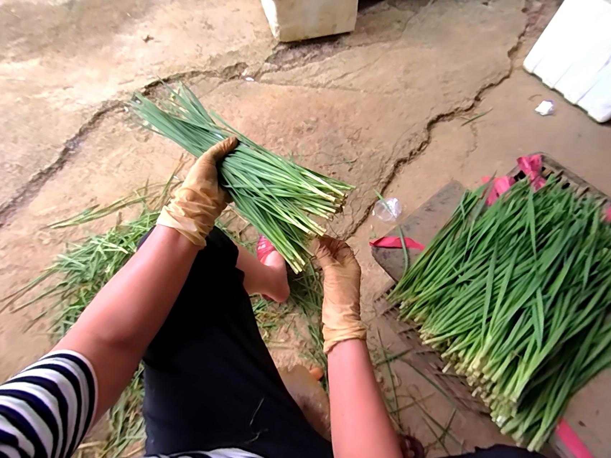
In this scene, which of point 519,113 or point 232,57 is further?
point 232,57

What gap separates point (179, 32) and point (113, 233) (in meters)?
1.006

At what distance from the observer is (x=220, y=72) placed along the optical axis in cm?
109.3

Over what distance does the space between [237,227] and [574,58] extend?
127.4 cm

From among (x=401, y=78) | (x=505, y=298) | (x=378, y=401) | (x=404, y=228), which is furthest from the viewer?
(x=401, y=78)

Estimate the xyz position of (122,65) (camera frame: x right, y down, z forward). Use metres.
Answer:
(-0.747, -0.670, 1.138)

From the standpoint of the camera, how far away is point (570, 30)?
92.8cm

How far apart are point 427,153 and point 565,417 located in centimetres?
78.3

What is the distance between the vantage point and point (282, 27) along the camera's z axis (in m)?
1.080

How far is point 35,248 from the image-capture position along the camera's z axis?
2.591ft

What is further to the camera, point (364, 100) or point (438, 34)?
point (438, 34)

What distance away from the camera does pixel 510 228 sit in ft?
1.626

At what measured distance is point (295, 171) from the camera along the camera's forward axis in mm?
345

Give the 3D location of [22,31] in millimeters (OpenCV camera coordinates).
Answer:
(-1258, -880, 1237)

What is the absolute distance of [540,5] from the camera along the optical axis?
127.9 centimetres

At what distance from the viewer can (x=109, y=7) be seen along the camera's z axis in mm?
1301

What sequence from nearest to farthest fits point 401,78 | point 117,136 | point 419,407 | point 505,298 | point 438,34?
point 505,298 → point 419,407 → point 117,136 → point 401,78 → point 438,34

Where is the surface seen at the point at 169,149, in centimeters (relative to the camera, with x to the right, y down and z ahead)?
(-45.2, -26.4, 92.9)

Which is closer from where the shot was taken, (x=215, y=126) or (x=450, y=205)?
(x=215, y=126)

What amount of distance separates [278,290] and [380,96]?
0.792m

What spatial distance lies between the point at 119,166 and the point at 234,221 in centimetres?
44.1

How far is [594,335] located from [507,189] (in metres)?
0.288

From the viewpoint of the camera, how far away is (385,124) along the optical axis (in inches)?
38.23
